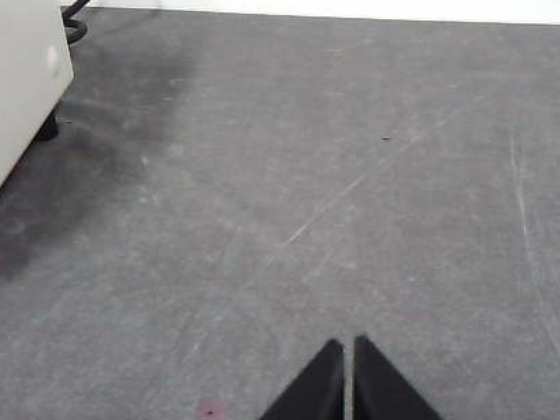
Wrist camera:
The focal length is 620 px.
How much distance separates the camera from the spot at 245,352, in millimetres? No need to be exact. 275
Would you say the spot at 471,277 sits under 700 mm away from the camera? yes
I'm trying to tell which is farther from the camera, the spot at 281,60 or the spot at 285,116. spot at 281,60
